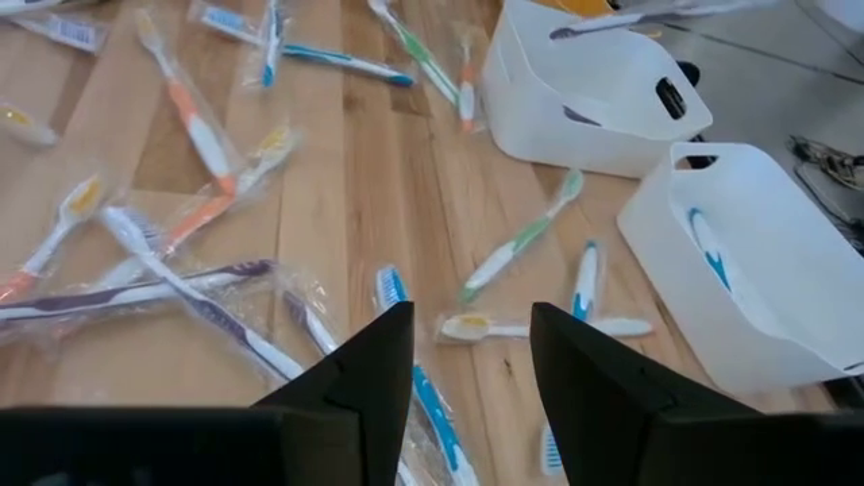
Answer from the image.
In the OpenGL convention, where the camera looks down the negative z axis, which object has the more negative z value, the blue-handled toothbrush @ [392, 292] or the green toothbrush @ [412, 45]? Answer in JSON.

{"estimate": "the green toothbrush"}

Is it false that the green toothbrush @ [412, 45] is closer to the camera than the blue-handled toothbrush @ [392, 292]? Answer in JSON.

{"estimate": "yes"}

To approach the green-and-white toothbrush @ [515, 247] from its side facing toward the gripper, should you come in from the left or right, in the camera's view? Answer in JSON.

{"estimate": "left"}

